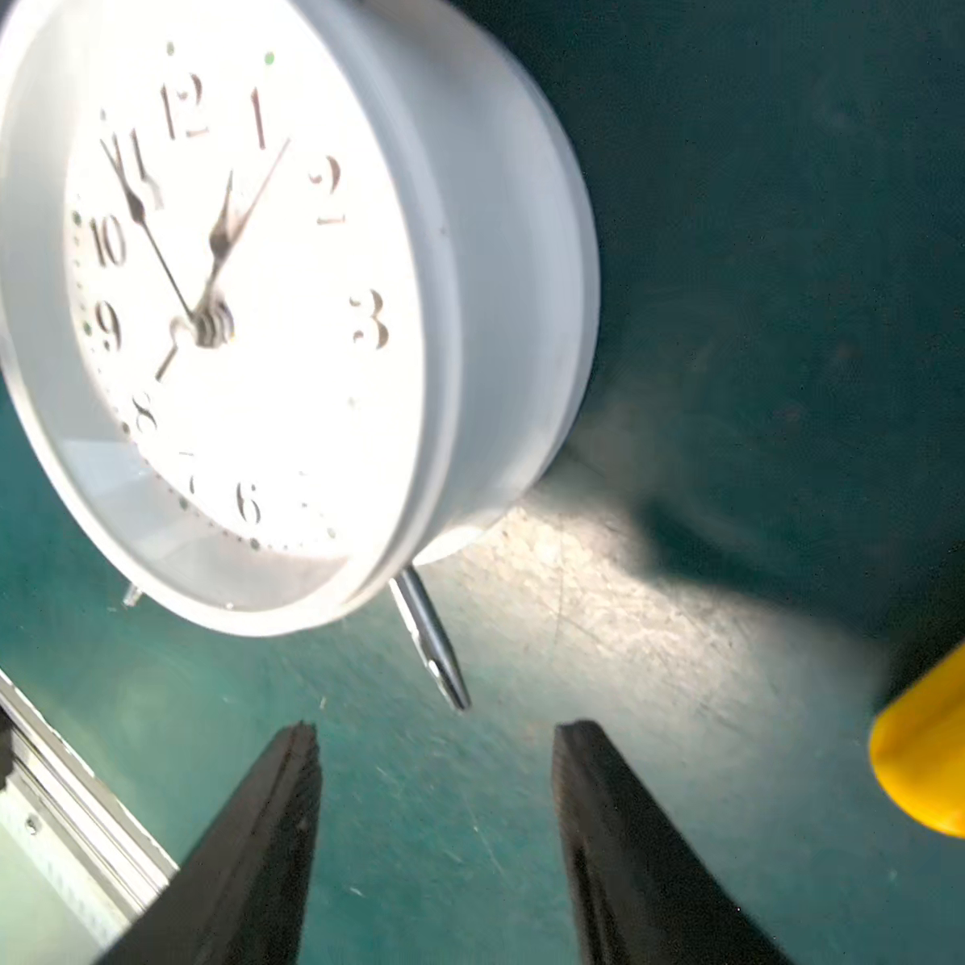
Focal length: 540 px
### To centre the alarm in the shot, which way should the camera pan, left or right? Answer in JSON.
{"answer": "left"}

### If an object sitting exactly at the photo's centre swapped places with the alarm, which way would that object move, right or left? Answer in JSON.
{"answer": "left"}

